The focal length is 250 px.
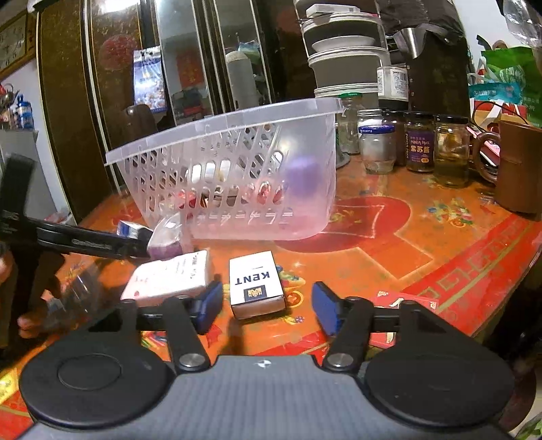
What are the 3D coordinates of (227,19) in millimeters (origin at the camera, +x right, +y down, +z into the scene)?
(-217, -1094, 991)

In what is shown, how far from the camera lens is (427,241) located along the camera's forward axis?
0.21 m

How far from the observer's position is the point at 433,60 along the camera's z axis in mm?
333

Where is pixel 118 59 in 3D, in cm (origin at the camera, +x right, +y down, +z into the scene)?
(-74.6, -83.1, 88.4)

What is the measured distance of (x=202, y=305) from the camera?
3.73 inches

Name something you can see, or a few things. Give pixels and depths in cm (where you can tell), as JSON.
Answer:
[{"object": "brown mug", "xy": [518, 166]}, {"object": "white KENT box", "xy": [254, 283], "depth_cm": 17.4}, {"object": "red envelope", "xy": [419, 301]}]

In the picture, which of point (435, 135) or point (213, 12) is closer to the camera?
point (435, 135)

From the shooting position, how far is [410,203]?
0.918 ft

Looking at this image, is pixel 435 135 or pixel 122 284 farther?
pixel 435 135

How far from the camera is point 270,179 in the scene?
218 mm

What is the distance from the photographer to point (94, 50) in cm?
80.5

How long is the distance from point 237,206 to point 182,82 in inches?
45.41

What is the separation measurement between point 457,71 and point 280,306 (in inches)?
22.41

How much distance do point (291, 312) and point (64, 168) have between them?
54.80 inches

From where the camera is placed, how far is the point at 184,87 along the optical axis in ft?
3.54

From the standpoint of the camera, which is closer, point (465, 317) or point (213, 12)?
point (465, 317)

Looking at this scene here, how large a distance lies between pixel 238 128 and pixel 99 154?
1223 millimetres

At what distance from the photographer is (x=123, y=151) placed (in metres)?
0.24
